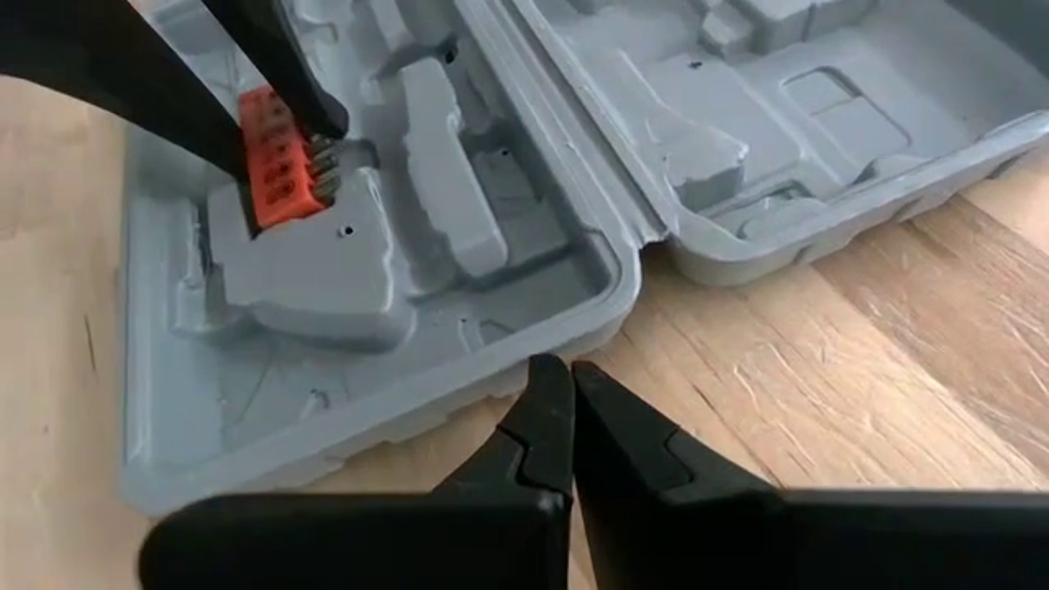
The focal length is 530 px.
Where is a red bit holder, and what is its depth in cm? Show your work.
Position in the image: (292, 166)
Edge pixels: (247, 160), (332, 149)
Size in the image = sqrt((332 - 247)**2 + (160 - 149)**2) = 86 px
Real size ~ 2.4 cm
Depth = focal length * real size / size in the image = 530 * 2.4 / 86 = 14.8 cm
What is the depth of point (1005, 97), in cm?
16.1
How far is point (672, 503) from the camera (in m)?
0.056
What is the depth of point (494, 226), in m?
0.135
